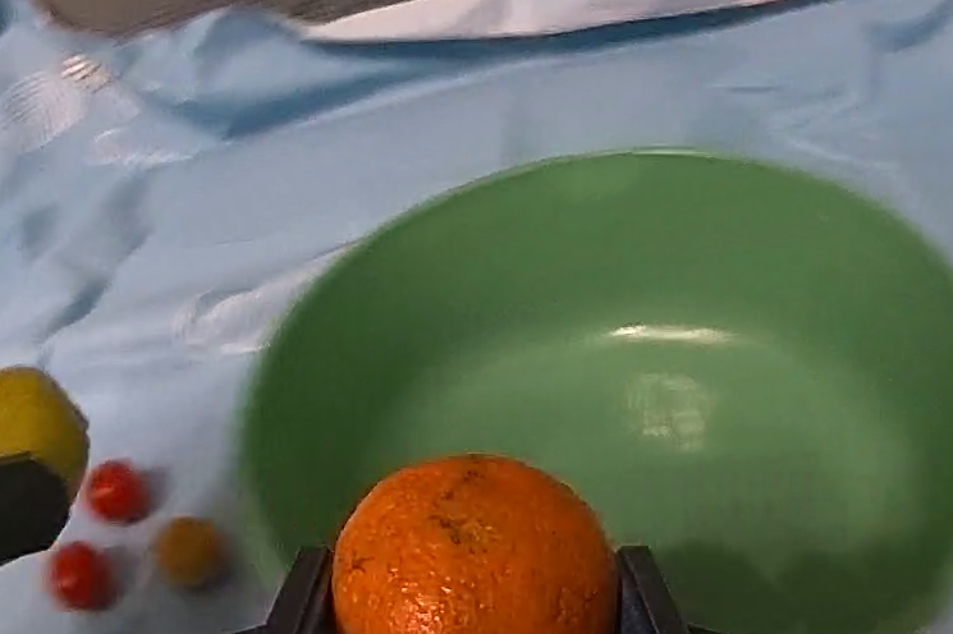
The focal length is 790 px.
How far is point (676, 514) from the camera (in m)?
0.245
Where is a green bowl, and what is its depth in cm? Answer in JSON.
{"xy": [738, 355], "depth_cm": 27.4}
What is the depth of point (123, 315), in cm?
36.0
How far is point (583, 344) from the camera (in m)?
0.293
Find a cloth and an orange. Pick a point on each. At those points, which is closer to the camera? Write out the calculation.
Cloth: at (184, 217), depth ~ 48.2 cm
Orange: at (476, 569), depth ~ 9.6 cm
Depths: 9.6 < 48.2
Closer to the camera: orange
